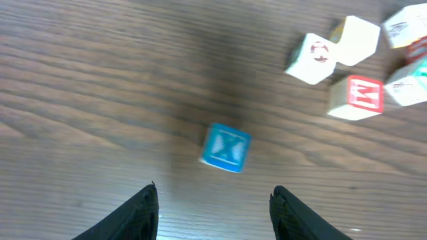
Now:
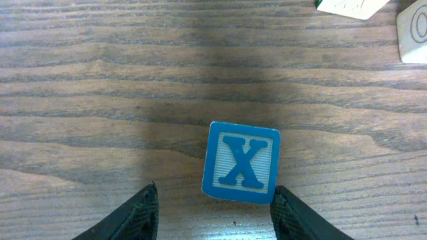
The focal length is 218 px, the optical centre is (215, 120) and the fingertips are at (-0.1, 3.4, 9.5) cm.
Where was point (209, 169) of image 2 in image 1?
[209, 147]
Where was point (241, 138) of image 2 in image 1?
[230, 135]
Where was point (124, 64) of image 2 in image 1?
[165, 78]
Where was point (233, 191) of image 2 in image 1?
[219, 161]
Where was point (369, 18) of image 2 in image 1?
[315, 84]
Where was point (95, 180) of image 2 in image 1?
[132, 146]
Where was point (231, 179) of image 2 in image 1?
[220, 155]
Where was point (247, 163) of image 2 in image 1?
[230, 148]
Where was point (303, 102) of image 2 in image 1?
[269, 125]
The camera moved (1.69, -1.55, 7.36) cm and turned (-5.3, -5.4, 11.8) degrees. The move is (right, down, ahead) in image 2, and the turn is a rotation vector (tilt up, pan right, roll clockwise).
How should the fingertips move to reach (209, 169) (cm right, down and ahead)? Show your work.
In image 1: (209, 147)
Lens distortion: small
Corrected for the turn = (209, 147) rotated by (5.3, 5.4, -11.8) degrees = (233, 125)
Parallax in y = 125 - 169 = -44 px
Pixels from centre = 125 - 120 = 5 px
Depth = (focal length * move down - pixels from centre * move ahead) / parallax = (218 * (-1.55) - 5 * 7.36) / (-44) = (-337.9 - 36.8) / (-44) = -374.7 / (-44) = 8.5 cm
Right of the camera = (x - centre x) * depth / focal length = (209 - 215) * 8.5 / 218 = -0.2 cm
Down from the camera = (y - centre y) * depth / focal length = (169 - 120) * 8.5 / 218 = 1.9 cm
Offset = (right, down, depth) - fingertips = (-0.2, 1.9, 8.5) - (-0.1, 3.4, 9.5) = (-0.1, -1.5, -1.0) cm
Would closing now pinch that exact spot? maybe
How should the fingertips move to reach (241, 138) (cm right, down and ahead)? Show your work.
In image 1: (230, 135)
Lens distortion: small
Corrected for the turn = (230, 135) rotated by (5.3, 5.4, -11.8) degrees = (251, 109)
Parallax in y = 109 - 138 = -29 px
Pixels from centre = 109 - 120 = -11 px
Depth = (focal length * move down - pixels from centre * move ahead) / parallax = (218 * (-1.55) - (-11) * 7.36) / (-29) = (-337.9 - (-80.96)) / (-29) = -256.94 / (-29) = 8.9 cm
Right of the camera = (x - centre x) * depth / focal length = (241 - 215) * 8.9 / 218 = 1.1 cm
Down from the camera = (y - centre y) * depth / focal length = (138 - 120) * 8.9 / 218 = 0.7 cm
Offset = (right, down, depth) - fingertips = (1.1, 0.7, 8.9) - (-0.1, 3.4, 9.5) = (1.2, -2.7, -0.6) cm
Would closing now pinch that exact spot? no
